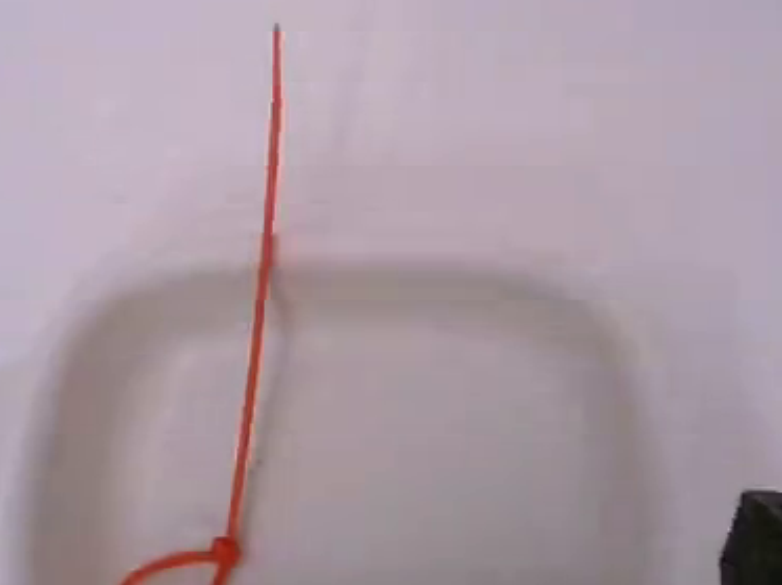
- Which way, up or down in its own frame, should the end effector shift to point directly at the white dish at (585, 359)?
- To aim directly at the white dish at (585, 359), the end effector must shift, in its own frame, down.
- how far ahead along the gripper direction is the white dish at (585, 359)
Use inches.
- The forward distance from the fingertips along the gripper's pointing direction to the white dish at (585, 359) is 5.9 in.
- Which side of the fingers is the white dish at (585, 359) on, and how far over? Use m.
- The left/right displacement of the white dish at (585, 359) relative to the tool tip is 0.079 m right.
